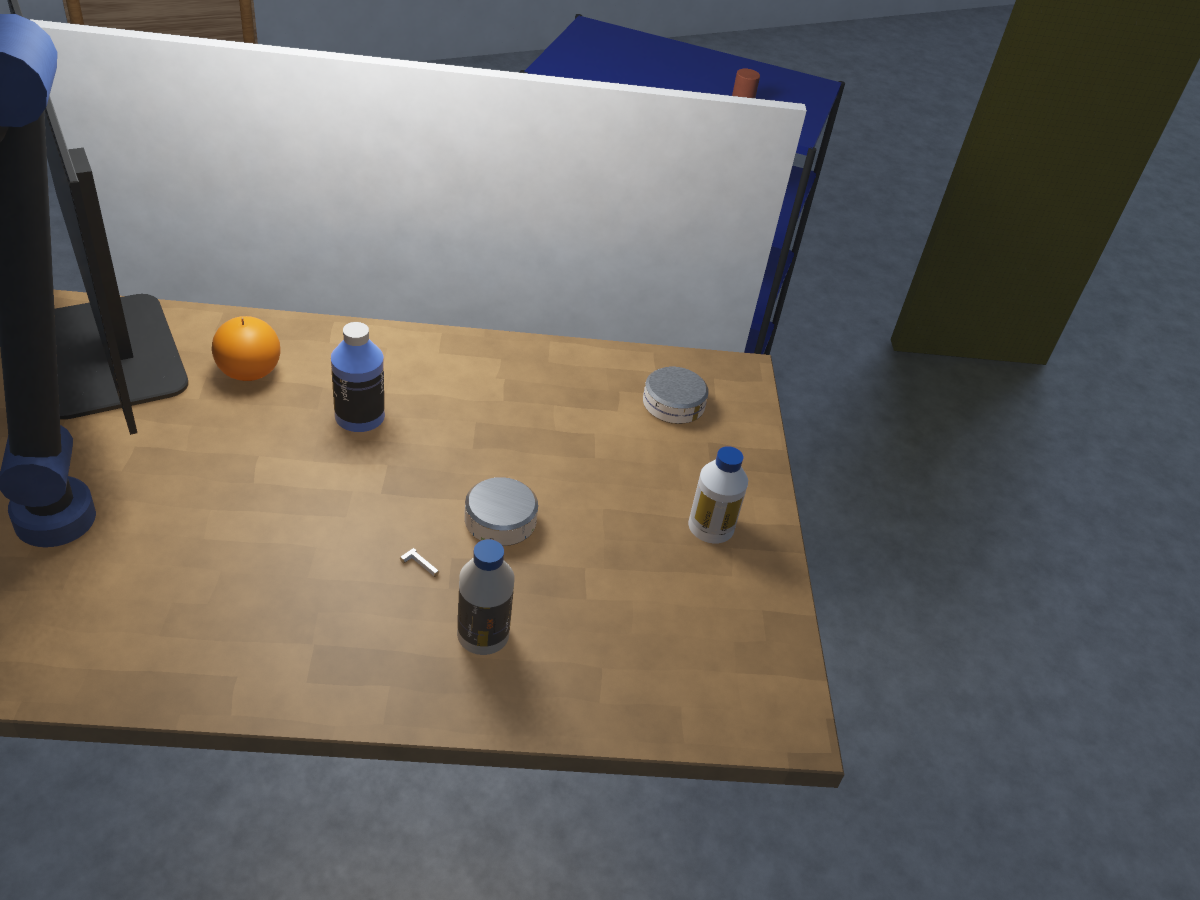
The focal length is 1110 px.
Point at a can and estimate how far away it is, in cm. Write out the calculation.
Location: (501, 511)
Edge pixels: (465, 509), (537, 513)
Apparent size = sqrt((537 - 465)^2 + (513 - 509)^2) = 72 px
Actual size ≈ 8.3 cm
Distance = focal length * actual size / apparent size = 1110 * 8.3 / 72 = 128.0 cm
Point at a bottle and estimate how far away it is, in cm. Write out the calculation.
Location: (358, 380)
Edge pixels: (332, 377), (383, 376)
Apparent size = sqrt((383 - 332)^2 + (377 - 376)^2) = 51 px
Actual size ≈ 6.1 cm
Distance = focal length * actual size / apparent size = 1110 * 6.1 / 51 = 132.8 cm
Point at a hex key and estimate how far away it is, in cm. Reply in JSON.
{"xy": [419, 561], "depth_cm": 125.0}
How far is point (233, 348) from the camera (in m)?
1.388
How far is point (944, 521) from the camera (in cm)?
276.3
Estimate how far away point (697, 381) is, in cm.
149.1
